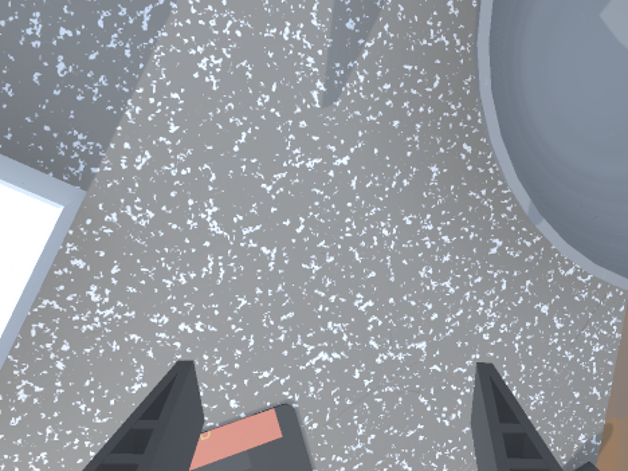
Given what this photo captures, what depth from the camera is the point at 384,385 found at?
197 millimetres

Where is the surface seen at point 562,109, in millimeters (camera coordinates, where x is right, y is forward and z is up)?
(77, 188, 39)

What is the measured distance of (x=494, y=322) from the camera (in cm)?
20.1

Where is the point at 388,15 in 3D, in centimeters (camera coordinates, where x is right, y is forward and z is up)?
(2.1, 17.8, 6.3)

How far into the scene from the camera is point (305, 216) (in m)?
0.18

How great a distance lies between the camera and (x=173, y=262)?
0.18 metres

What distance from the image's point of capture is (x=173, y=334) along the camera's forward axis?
0.18 m

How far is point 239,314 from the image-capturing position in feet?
0.60

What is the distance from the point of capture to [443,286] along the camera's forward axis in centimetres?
19.5

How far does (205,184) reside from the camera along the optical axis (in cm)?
17.6

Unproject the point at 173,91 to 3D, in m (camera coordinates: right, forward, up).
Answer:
(-0.037, 0.170, 0.038)

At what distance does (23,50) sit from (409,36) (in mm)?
102

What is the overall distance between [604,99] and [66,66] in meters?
0.16

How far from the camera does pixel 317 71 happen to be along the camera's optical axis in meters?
0.18
